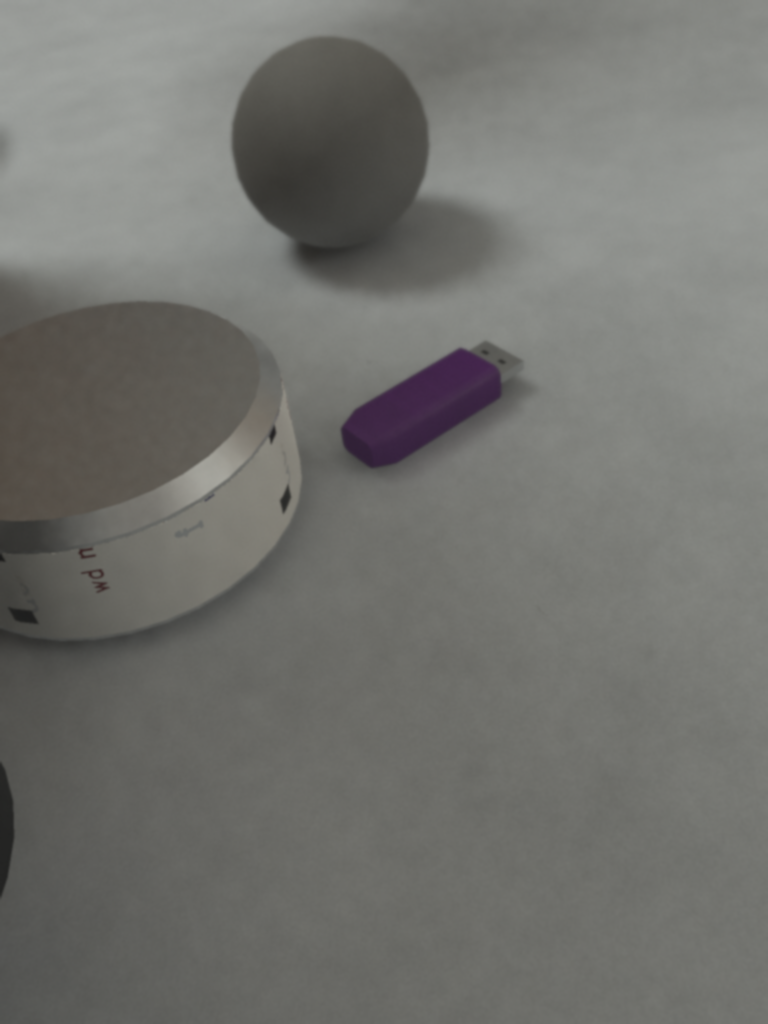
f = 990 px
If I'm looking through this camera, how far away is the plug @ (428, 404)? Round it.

24 cm

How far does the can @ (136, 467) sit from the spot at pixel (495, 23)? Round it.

36 cm

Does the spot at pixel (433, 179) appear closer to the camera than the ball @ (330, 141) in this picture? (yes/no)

no

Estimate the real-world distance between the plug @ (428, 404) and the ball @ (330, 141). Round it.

9 cm

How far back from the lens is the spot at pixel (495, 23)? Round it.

46 cm

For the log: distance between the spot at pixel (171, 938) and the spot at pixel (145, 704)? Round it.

5 cm

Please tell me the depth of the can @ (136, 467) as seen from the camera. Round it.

20 cm

